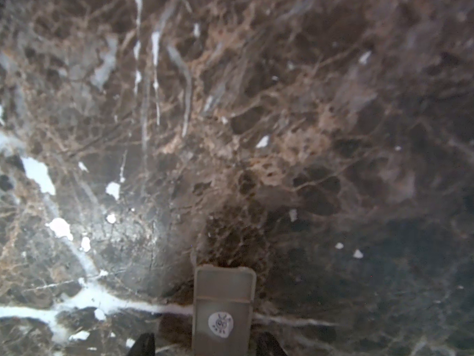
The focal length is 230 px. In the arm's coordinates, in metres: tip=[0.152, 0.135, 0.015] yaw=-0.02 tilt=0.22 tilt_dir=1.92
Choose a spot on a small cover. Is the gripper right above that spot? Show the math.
Small cover: pixel (221, 295)
Spot straight below the gripper: (201, 344)
Offset right in the picture ≈ 0.008 m
Offset up in the picture ≈ 0.020 m
Picture right, in the arm's axes = (cos(yaw), sin(yaw)) = (cos(-0.02), sin(-0.02)) = (1.000, -0.020)
Picture up, in the arm's axes = (-sin(yaw), cos(yaw)) = (0.020, 1.000)
Move = offset right × picture right + offset up × picture up = 0.008 × (1.000, -0.020) + 0.020 × (0.020, 1.000) = (0.008, 0.020) m
Target = tip + move = (0.152, 0.135) + (0.008, 0.020) = (0.160, 0.155) m
Length of the move = √(0.008² + 0.020²) = 0.022 m
Lined up (within 0.02 m)? 0.022 ≥ 0.02, so no
